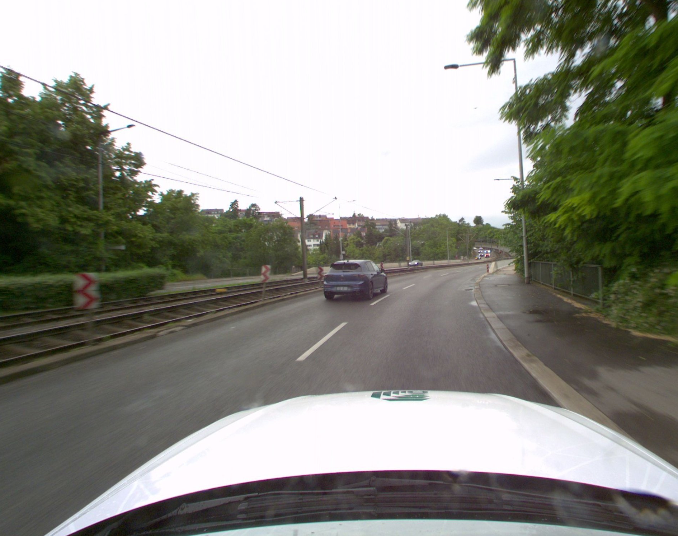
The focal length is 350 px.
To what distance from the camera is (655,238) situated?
19.3 feet

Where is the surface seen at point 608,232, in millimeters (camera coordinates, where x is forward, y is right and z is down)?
(7029, 6170, -792)

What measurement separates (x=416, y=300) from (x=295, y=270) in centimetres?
3779

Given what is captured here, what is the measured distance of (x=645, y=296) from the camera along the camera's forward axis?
5.45m

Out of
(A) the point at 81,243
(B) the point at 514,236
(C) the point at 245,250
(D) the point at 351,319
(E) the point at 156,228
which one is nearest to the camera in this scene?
(D) the point at 351,319

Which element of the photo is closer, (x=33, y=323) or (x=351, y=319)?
(x=351, y=319)

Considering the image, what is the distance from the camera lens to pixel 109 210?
2806 centimetres

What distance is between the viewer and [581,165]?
6.86 metres

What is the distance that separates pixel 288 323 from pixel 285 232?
40076mm

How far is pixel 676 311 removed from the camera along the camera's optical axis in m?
4.92

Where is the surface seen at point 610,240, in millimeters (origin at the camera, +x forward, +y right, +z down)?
(6884, 6072, -592)

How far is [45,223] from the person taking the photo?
2346 centimetres

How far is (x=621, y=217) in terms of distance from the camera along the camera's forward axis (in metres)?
6.13

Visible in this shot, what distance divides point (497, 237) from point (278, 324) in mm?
14385

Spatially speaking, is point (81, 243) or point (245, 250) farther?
point (245, 250)

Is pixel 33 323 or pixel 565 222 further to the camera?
pixel 33 323

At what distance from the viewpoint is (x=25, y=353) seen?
708 cm

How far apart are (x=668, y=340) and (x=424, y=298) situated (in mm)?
7694

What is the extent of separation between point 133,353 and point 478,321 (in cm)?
669

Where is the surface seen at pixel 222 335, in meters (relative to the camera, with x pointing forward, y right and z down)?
(7.62, -2.26, 1.34)

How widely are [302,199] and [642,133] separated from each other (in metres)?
21.6

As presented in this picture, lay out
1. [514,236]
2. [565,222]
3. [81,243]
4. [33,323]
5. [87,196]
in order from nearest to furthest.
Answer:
[565,222] < [33,323] < [514,236] < [81,243] < [87,196]

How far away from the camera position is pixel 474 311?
9.18m
